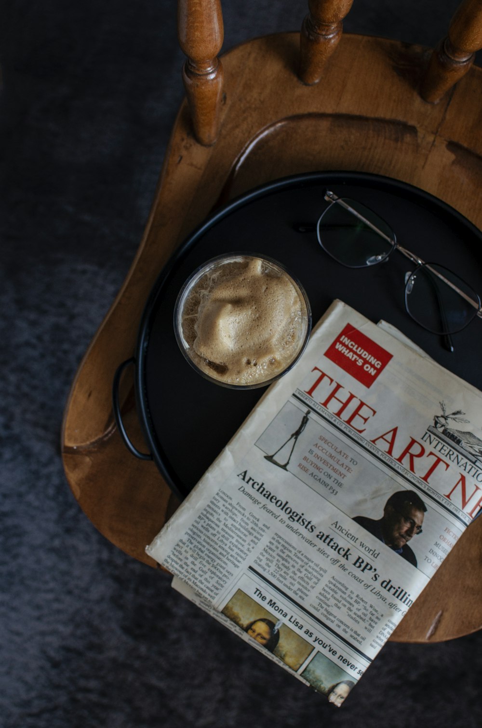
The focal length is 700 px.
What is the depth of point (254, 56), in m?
0.486
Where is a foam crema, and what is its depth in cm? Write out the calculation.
Pixel: (242, 319)
Edge pixels: (178, 322), (310, 316)
Size in the image = sqrt((310 - 178)**2 + (322 - 316)**2) = 132 px
Actual size ~ 8.3 cm
Depth = focal length * actual size / size in the image = 700 * 8.3 / 132 = 44.0 cm
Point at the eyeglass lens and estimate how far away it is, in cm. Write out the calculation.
Pixel: (354, 234)
Edge pixels: (319, 218), (390, 252)
Size in the image = sqrt((390 - 319)**2 + (252 - 218)**2) = 79 px
Actual size ~ 5.3 cm
Depth = focal length * actual size / size in the image = 700 * 5.3 / 79 = 47.0 cm
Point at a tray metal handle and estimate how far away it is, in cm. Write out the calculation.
Pixel: (118, 411)
Edge pixels: (117, 367), (135, 456)
Size in the image = sqrt((135 - 117)**2 + (456 - 367)**2) = 91 px
Actual size ~ 6.2 cm
Depth = focal length * actual size / size in the image = 700 * 6.2 / 91 = 47.7 cm
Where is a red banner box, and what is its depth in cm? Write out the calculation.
Pixel: (358, 355)
Edge pixels: (335, 339), (381, 371)
Size in the image = sqrt((381 - 335)**2 + (371 - 339)**2) = 56 px
Actual size ~ 3.8 cm
Depth = focal length * actual size / size in the image = 700 * 3.8 / 56 = 47.5 cm
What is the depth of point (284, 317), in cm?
44.1
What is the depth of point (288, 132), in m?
0.492
